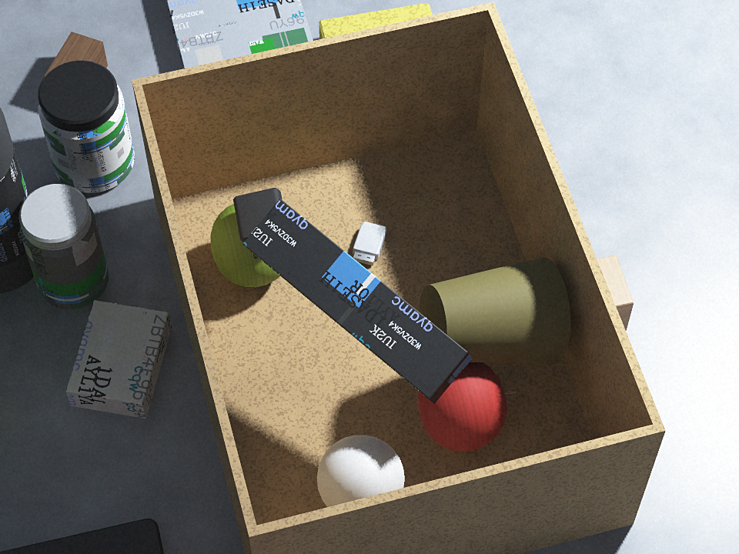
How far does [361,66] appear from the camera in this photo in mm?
1421

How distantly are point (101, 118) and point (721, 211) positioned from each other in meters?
0.540

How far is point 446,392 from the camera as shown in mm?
1334

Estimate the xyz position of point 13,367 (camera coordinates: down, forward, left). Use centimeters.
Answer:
(7.5, 142.7, 29.4)

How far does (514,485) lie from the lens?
4.005 feet

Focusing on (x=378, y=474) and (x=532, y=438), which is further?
(x=532, y=438)

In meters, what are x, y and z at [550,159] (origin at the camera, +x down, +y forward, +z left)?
(-0.090, 1.328, -0.139)

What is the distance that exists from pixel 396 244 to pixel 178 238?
256mm

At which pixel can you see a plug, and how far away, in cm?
[369, 243], 147.3 cm

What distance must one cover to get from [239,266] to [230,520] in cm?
20.7

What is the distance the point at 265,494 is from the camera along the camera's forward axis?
4.483 feet

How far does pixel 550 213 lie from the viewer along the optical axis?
4.452ft

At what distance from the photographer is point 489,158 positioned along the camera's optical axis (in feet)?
5.000

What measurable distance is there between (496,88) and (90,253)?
36.1 centimetres

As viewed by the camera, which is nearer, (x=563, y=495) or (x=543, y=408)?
(x=563, y=495)

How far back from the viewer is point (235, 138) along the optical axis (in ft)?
4.783

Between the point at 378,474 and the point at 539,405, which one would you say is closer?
the point at 378,474

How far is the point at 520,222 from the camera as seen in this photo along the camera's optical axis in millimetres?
1464

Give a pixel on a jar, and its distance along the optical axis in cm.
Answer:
(63, 246), 136.9 cm
